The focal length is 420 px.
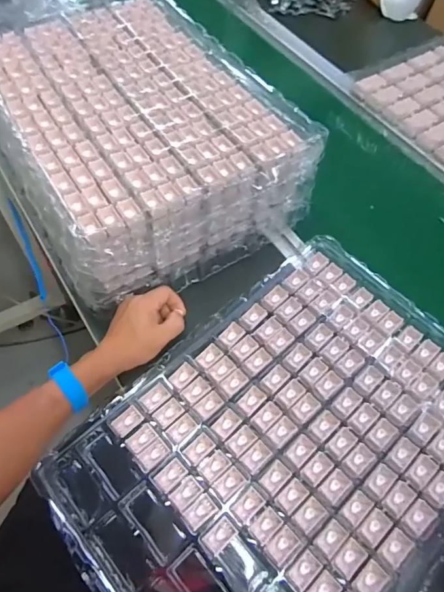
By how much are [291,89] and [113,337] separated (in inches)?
28.80

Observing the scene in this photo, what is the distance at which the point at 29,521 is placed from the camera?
0.536 metres

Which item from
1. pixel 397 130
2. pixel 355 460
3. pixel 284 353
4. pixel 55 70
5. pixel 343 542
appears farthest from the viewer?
pixel 397 130

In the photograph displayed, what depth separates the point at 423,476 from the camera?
1.568 ft

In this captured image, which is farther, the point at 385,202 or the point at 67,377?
the point at 385,202

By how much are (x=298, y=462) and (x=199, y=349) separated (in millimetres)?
176

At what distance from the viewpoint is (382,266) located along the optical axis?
2.874 feet

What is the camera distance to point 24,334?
1272mm

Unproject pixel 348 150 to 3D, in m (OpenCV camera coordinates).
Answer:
(0.254, -0.292, 0.877)

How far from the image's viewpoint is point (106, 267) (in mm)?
481

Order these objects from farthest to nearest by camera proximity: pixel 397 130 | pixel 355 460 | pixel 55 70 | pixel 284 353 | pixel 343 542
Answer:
pixel 397 130 > pixel 55 70 > pixel 284 353 > pixel 355 460 > pixel 343 542

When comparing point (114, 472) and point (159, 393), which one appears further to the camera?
point (159, 393)

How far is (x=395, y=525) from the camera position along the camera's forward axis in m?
0.450

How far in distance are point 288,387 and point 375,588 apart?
218mm

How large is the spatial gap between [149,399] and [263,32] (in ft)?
2.946

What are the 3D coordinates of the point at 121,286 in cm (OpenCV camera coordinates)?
(-13.2, -1.1, 54.6)

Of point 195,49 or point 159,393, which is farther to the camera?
point 195,49

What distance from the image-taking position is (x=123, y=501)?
0.440 m

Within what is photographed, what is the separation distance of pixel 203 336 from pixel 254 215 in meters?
0.193

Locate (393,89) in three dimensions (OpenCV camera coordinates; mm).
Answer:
(326, -395, 842)

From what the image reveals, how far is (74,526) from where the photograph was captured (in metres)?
0.416

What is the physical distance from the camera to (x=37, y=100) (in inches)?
23.39

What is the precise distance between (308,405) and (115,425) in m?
0.232
